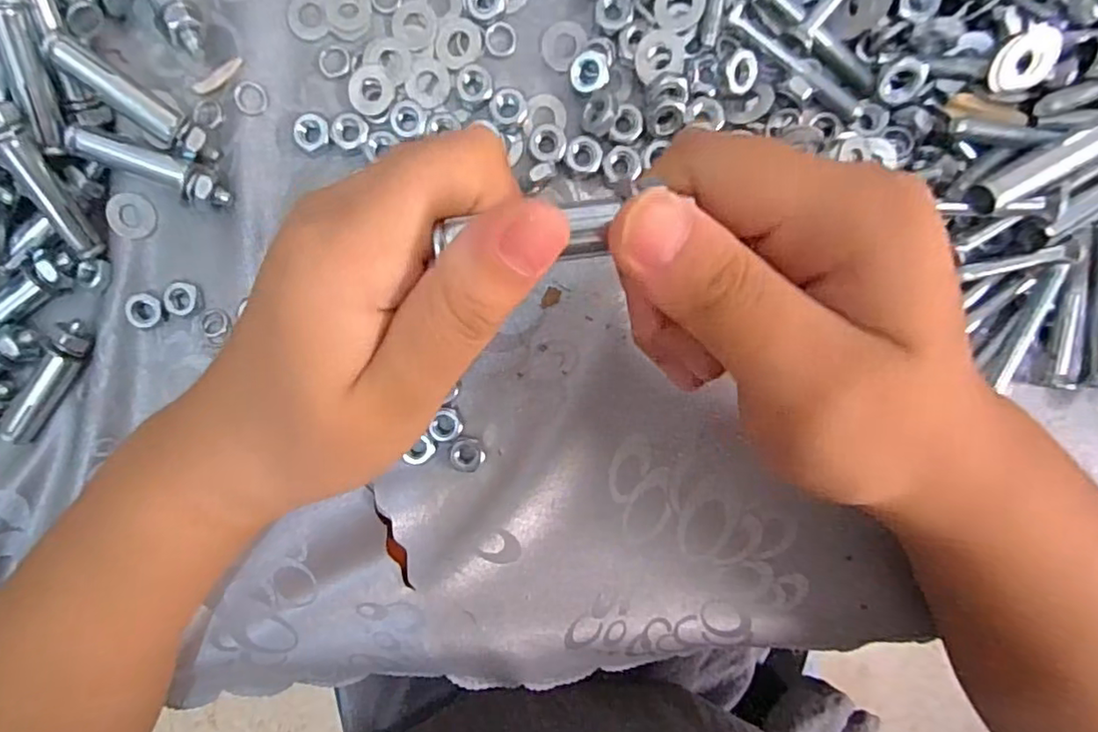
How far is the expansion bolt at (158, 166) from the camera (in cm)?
21.6
